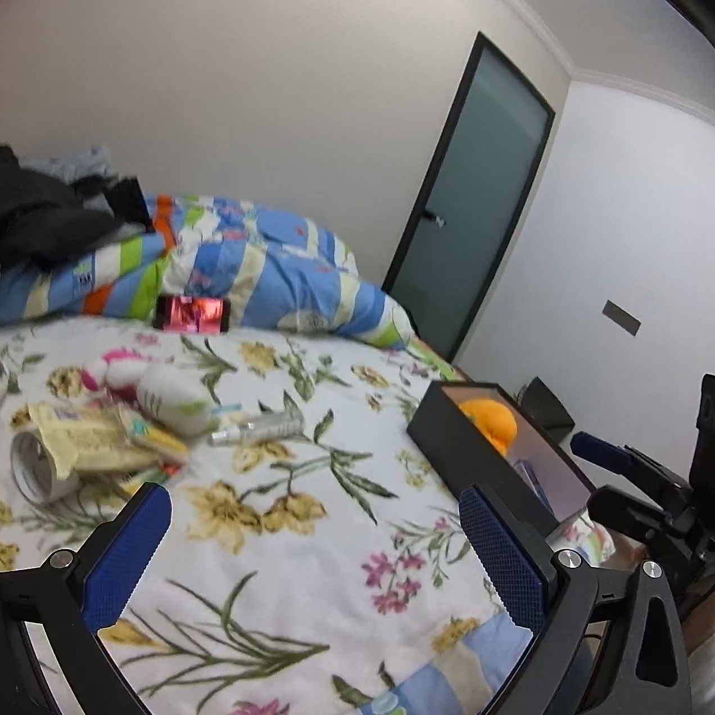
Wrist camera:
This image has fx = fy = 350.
Out of the lit phone and the dark door, closest to the camera is the lit phone.
The real-world distance between the orange plush at column 491, row 422 and the black box at column 483, row 473 is approximately 0.11 meters.
The physical width of the lit phone comes out to 0.08 meters.
The dark door at column 466, row 214 lies at a distance from the white-and-pink plush at column 168, row 394 of about 1.88 meters.
